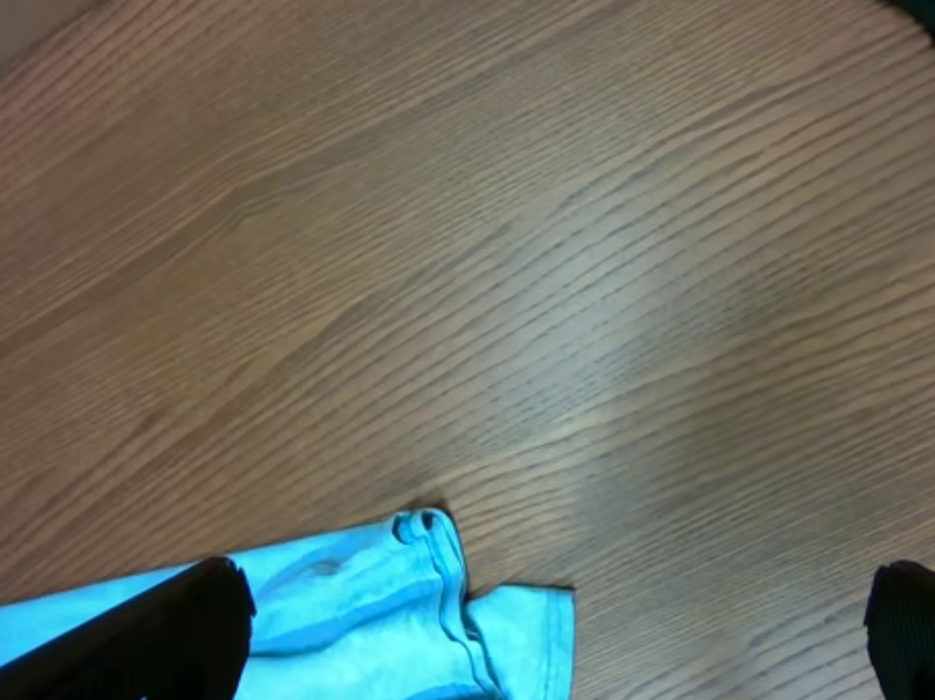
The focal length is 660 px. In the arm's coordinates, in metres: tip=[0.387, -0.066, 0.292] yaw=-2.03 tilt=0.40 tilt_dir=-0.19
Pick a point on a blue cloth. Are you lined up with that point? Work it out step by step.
Blue cloth: at (374, 650)
Spot straight below the gripper: (617, 387)
Offset right in the image ≈ -0.147 m
Offset up in the image ≈ -0.164 m
Image right, in the arm's axes = (cos(yaw), sin(yaw)) = (cos(-2.03), sin(-2.03)) = (-0.443, -0.896)
Image up, in the arm's axes = (-sin(yaw), cos(yaw)) = (0.896, -0.443)
Move = offset right × image right + offset up × image up = -0.147 × (-0.443, -0.896) + (-0.164) × (0.896, -0.443) = (-0.082, 0.204) m
Target = tip + move = (0.387, -0.066) + (-0.082, 0.204) = (0.305, 0.138) m
Distance to move = √((-0.082)² + 0.204²) = 0.220 m
Lined up (within 0.02 m)? 0.220 ≥ 0.02, so no
